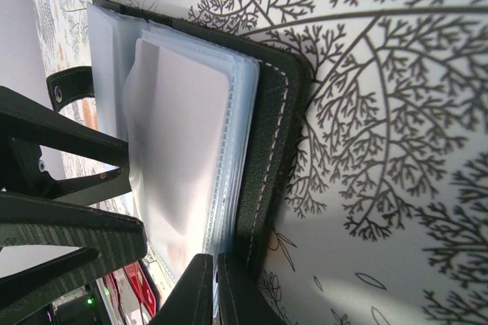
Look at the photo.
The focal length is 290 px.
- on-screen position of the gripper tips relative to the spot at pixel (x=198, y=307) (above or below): Above.
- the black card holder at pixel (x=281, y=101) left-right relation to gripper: Right.
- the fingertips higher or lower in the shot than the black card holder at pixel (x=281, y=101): Lower.
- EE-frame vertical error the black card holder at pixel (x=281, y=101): Up: 5.7 cm.
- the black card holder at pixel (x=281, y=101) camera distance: 6.2 cm.
